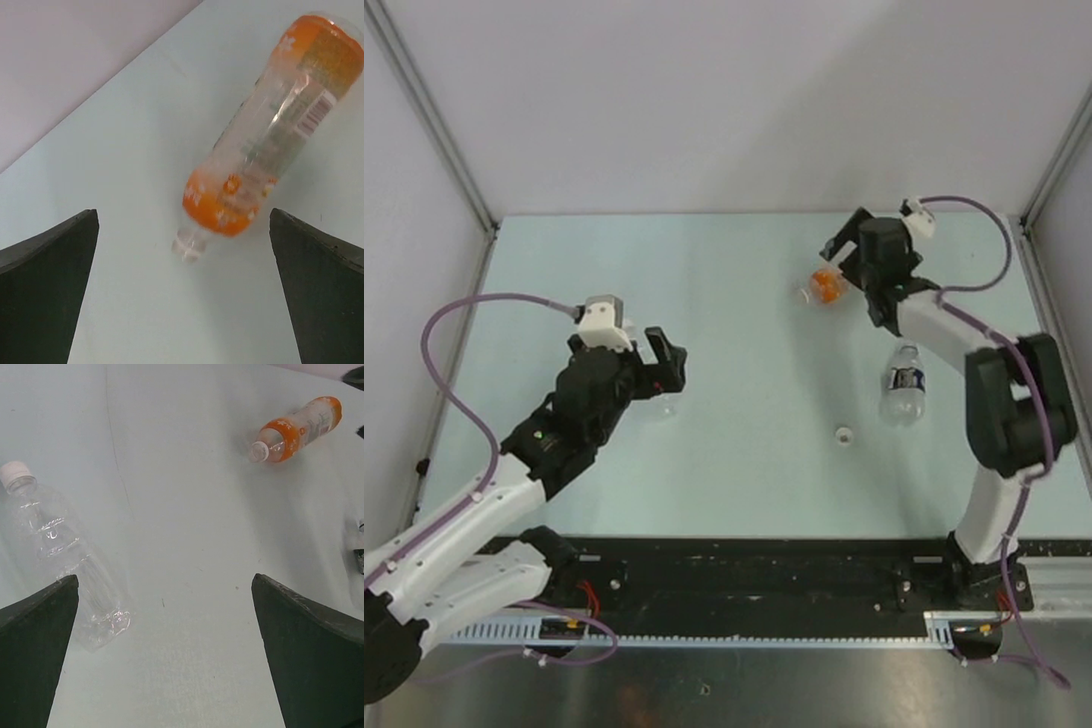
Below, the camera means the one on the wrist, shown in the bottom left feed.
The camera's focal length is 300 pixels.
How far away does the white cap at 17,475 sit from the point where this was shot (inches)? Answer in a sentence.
Its depth is about 11.7 in.

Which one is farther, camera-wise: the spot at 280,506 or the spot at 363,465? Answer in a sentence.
That would be the spot at 363,465.

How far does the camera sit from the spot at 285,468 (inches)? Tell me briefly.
20.2 in from the camera.

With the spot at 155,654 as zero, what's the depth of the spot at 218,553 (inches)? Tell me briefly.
By about 3.0 in.

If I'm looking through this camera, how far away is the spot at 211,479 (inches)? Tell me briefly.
Roughly 17.5 in.

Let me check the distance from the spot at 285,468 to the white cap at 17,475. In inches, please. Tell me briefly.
Roughly 16.2 in.

